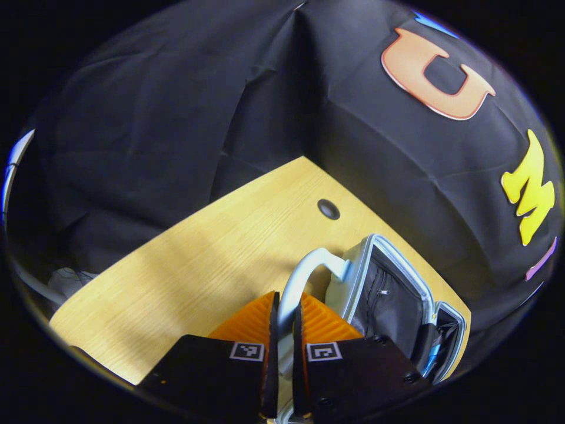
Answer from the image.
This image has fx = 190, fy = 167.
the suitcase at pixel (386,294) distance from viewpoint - 22 cm
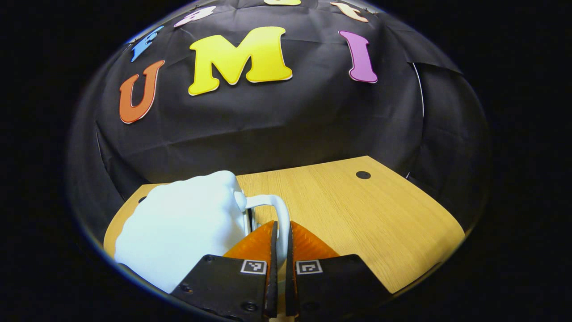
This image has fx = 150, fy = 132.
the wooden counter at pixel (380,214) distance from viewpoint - 26 cm
